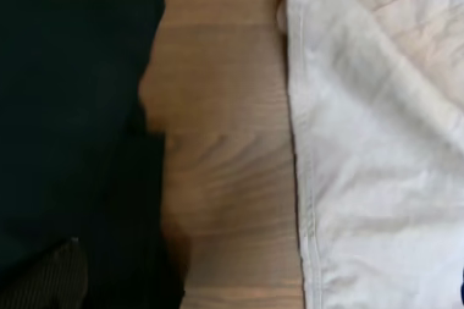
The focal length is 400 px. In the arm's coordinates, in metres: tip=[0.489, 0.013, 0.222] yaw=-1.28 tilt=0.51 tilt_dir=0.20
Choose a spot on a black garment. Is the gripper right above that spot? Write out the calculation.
Black garment: pixel (7, 83)
Spot straight below the gripper: (261, 177)
Offset right in the image ≈ -0.187 m
Offset up in the image ≈ 0.069 m
Image right, in the arm's axes = (cos(yaw), sin(yaw)) = (cos(-1.28), sin(-1.28)) = (0.287, -0.958)
Image up, in the arm's axes = (-sin(yaw), cos(yaw)) = (0.958, 0.287)
Move = offset right × image right + offset up × image up = -0.187 × (0.287, -0.958) + 0.069 × (0.958, 0.287) = (0.012, 0.199) m
Goal = tip + move = (0.489, 0.013) + (0.012, 0.199) = (0.501, 0.212) m
Distance to move = √(0.012² + 0.199²) = 0.199 m
Lined up (within 0.02 m)? 0.199 ≥ 0.02, so no
